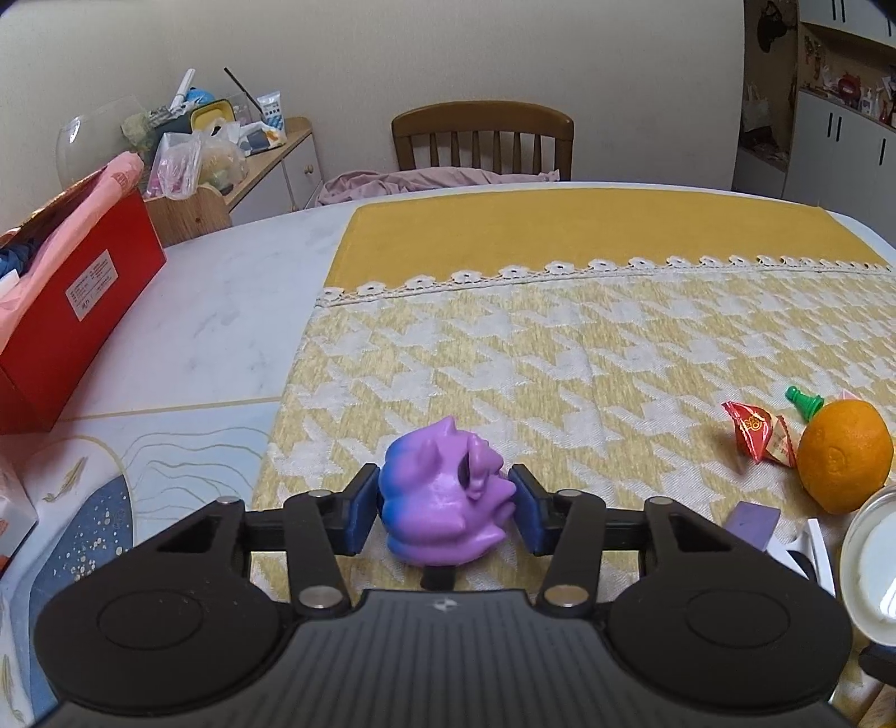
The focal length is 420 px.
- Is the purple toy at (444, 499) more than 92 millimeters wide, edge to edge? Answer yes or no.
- No
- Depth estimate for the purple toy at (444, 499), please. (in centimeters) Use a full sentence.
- Looking through the camera, the purple toy at (444, 499) is about 12.0 centimeters away.
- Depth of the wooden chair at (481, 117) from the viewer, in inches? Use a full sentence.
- Measured from the camera, the wooden chair at (481, 117) is 34.0 inches away.
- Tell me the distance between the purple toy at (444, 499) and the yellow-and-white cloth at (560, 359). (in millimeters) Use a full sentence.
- The estimated distance from the yellow-and-white cloth at (560, 359) to the purple toy at (444, 499) is 134 millimeters.
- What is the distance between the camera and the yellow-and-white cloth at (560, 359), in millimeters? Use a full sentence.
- In this image, the depth of the yellow-and-white cloth at (560, 359) is roughly 229 millimeters.
